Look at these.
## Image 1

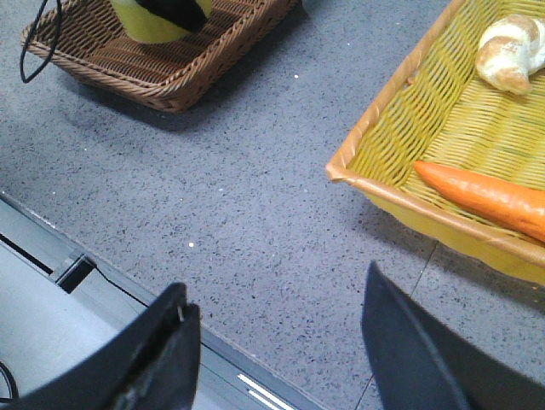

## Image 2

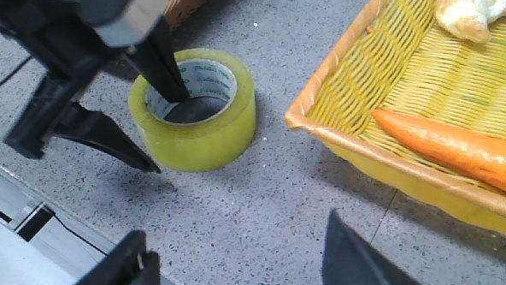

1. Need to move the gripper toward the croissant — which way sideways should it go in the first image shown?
right
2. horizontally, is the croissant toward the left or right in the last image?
right
